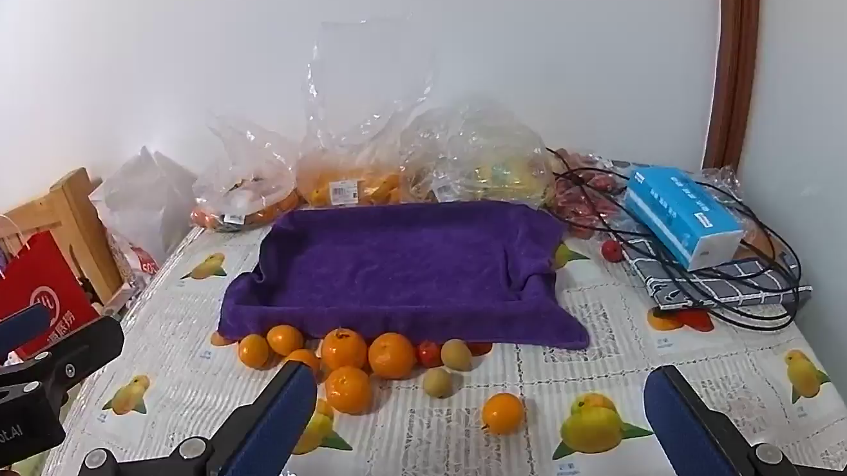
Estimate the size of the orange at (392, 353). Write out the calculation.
Actual size ≈ 4.1 cm
Edges: (392, 333), (392, 379)
Size in the image = 379 - 333 = 46 px
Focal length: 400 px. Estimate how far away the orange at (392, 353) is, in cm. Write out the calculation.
Depth = focal length · actual size / size in the image = 400 · 4.1 / 46 = 35.7 cm
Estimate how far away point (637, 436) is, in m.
0.28
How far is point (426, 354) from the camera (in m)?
0.35
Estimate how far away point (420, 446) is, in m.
0.29
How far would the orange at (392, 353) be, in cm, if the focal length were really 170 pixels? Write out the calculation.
Depth = focal length · actual size / size in the image = 170 · 4.1 / 46 = 15.2 cm
